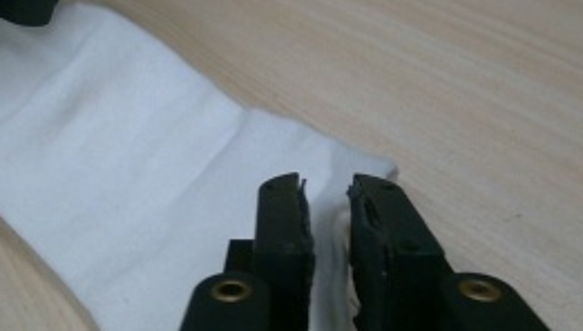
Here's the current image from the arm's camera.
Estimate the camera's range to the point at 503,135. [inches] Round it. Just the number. 6
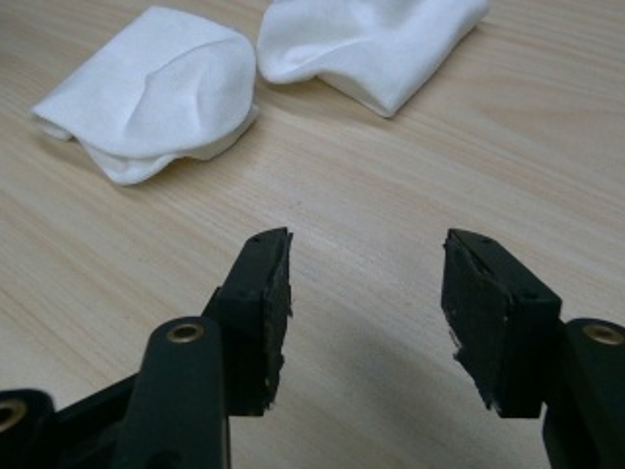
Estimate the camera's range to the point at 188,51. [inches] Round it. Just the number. 8
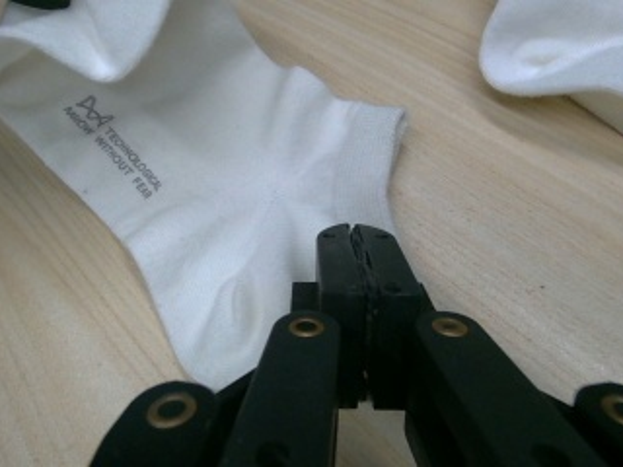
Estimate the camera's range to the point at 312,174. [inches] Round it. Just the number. 5
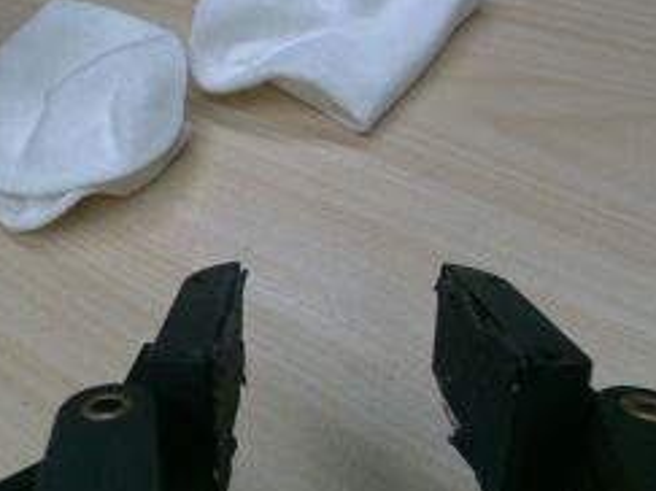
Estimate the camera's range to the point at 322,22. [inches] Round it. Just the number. 8
